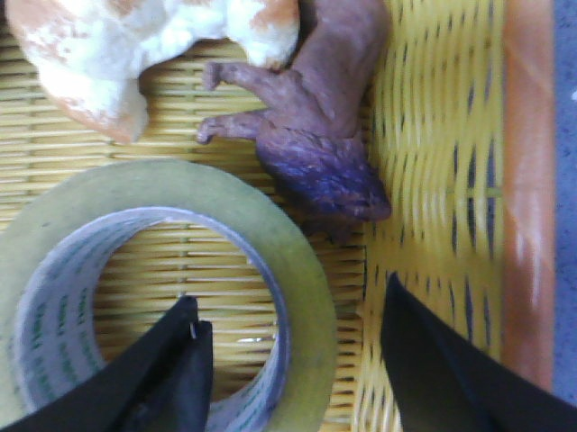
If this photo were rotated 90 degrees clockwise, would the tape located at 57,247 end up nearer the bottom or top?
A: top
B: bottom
A
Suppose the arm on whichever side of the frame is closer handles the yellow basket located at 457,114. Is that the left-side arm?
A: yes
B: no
B
